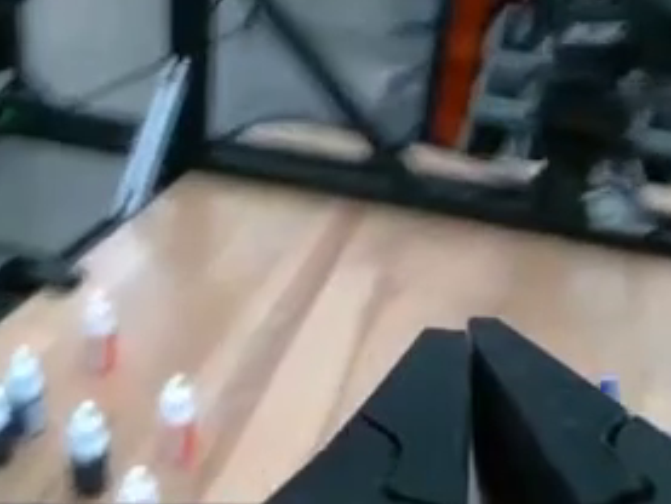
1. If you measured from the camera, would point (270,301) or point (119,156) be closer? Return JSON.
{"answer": "point (270,301)"}
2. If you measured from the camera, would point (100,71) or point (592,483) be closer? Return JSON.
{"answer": "point (592,483)"}
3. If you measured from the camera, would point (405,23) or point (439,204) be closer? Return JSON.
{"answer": "point (439,204)"}
